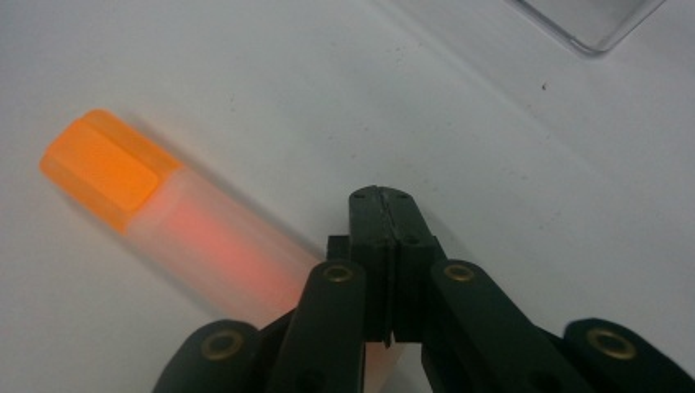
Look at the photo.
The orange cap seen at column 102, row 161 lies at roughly 0.100 metres from the camera.
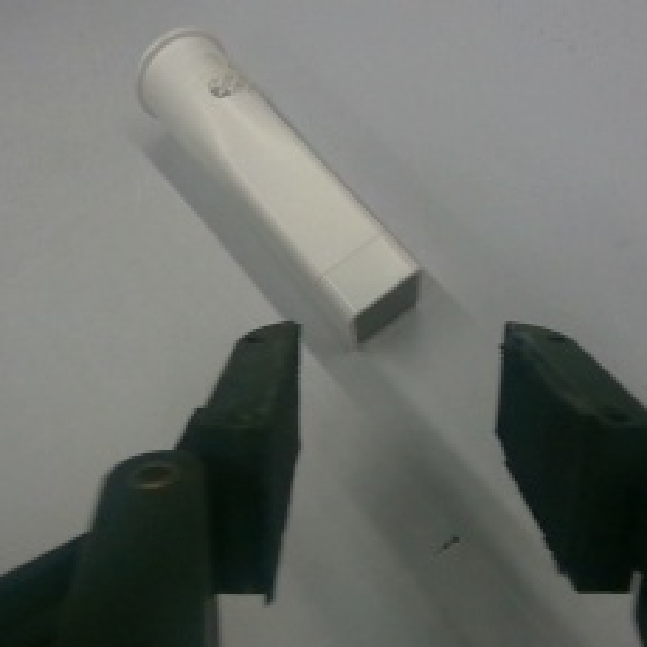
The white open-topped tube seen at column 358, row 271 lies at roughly 0.135 metres from the camera.
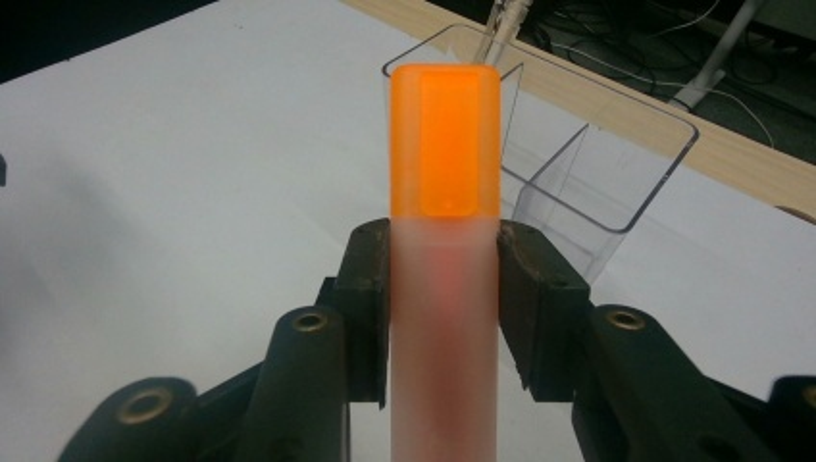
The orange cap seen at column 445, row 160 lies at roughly 0.083 metres from the camera.
